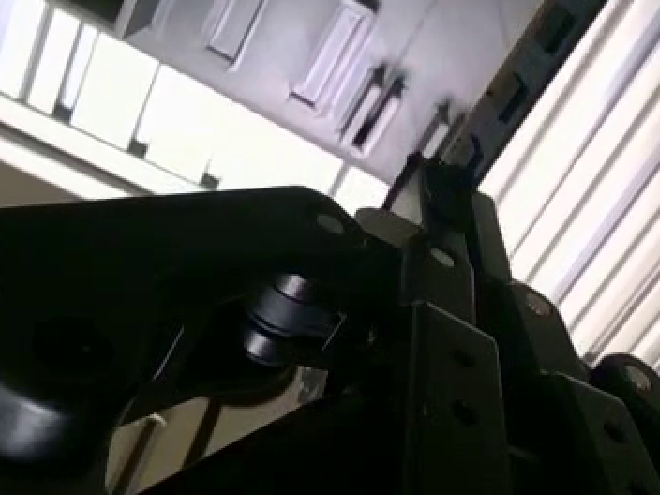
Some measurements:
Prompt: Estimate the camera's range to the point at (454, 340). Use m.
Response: 0.093 m

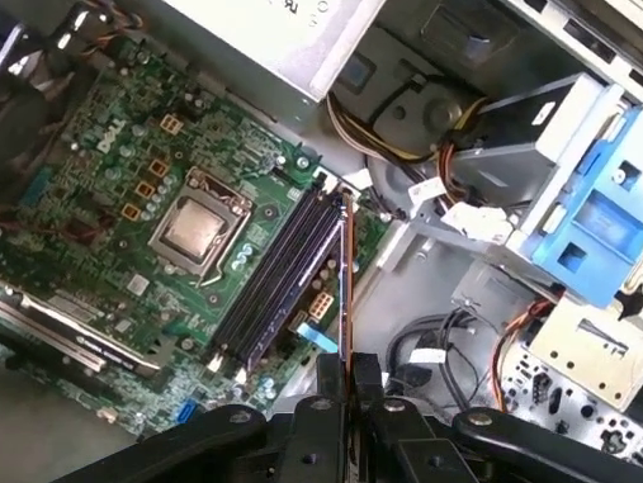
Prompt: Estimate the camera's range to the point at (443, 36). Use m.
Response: 0.221 m

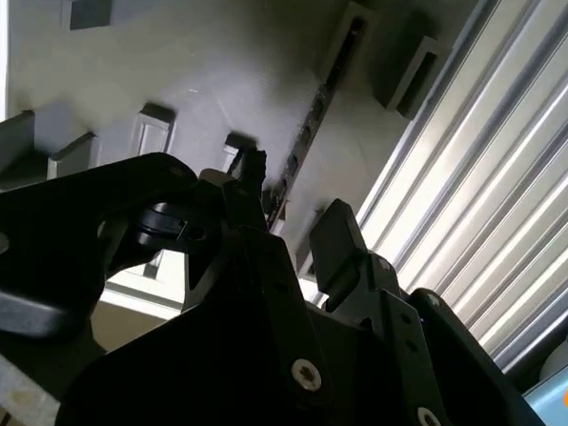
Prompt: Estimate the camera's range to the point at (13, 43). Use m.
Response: 0.185 m

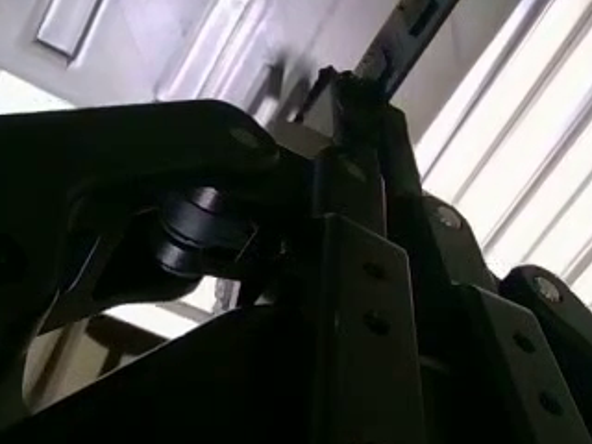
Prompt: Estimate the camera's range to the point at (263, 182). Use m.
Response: 0.103 m

